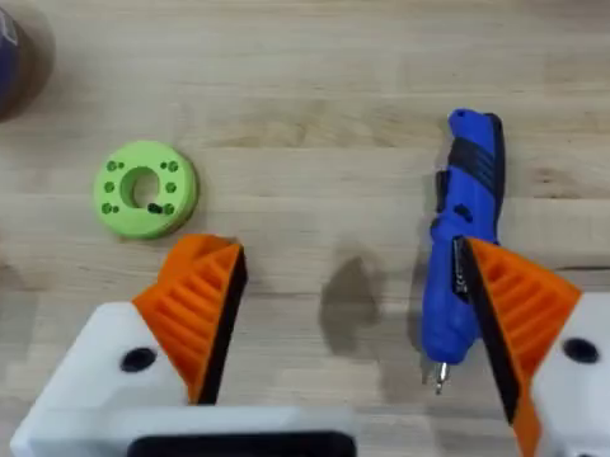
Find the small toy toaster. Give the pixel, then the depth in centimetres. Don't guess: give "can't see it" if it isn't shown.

can't see it

